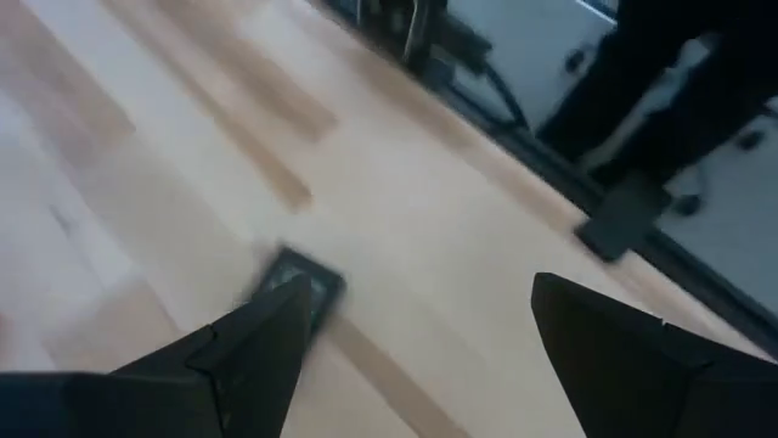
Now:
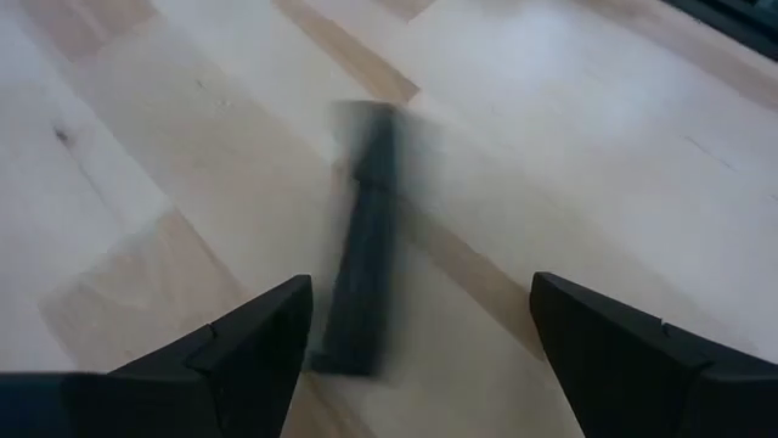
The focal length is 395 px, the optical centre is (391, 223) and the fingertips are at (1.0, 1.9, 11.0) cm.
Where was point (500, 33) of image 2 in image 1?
[375, 155]
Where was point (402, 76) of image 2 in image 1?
[302, 185]
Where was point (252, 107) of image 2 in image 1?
[198, 205]
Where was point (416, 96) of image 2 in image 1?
[310, 201]
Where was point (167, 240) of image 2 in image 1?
[132, 299]
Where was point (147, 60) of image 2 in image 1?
[128, 167]
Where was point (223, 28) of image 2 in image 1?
[182, 143]
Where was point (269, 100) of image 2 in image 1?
[210, 199]
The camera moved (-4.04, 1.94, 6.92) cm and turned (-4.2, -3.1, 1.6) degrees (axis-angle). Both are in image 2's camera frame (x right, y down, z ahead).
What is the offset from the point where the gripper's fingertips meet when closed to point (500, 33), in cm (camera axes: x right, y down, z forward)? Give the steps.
Same point in image 1: (375, 155)
Lens distortion: small
Corrected for the turn = (375, 155) rotated by (4.2, 3.1, -1.6) degrees = (394, 125)
Shift in x = 394 - 500 = -106 px
Pixels from centre = 394 - 391 = 3 px
Depth = (focal length × move right - pixels from centre × move ahead) / shift = (395 × (-4.04) - 3 × 6.92) / (-106) = (-1595.8 - 20.76) / (-106) = -1616.56 / (-106) = 15.3 cm
Right of the camera = (x - centre x) × depth / focal length = (500 - 391) × 15.3 / 395 = 4.2 cm
Down from the camera = (y - centre y) × depth / focal length = (33 - 223) × 15.3 / 395 = -7.4 cm
Offset = (right, down, depth) - fingertips = (4.2, -7.4, 15.3) - (1.0, 1.9, 11.0) = (3.2, -9.3, 4.3) cm
Between the fingers? no
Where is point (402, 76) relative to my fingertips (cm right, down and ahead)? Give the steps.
Same point in image 1: (302, 185)
Lens distortion: small
Corrected for the turn = (302, 185) rotated by (4.2, 3.1, -1.6) degrees = (322, 158)
Shift in y = 158 - 76 = 82 px
Pixels from centre = 158 - 223 = -65 px
Depth = (focal length × move down - pixels from centre × move ahead) / shift = (395 × 1.94 - (-65) × 6.92) / 82 = (766.3 - (-449.8)) / 82 = 1216.1 / 82 = 14.8 cm
Right of the camera = (x - centre x) × depth / focal length = (402 - 391) × 14.8 / 395 = 0.4 cm
Down from the camera = (y - centre y) × depth / focal length = (76 - 223) × 14.8 / 395 = -5.5 cm
Offset = (right, down, depth) - fingertips = (0.4, -5.5, 14.8) - (1.0, 1.9, 11.0) = (-0.6, -7.4, 3.8) cm
Between the fingers? no
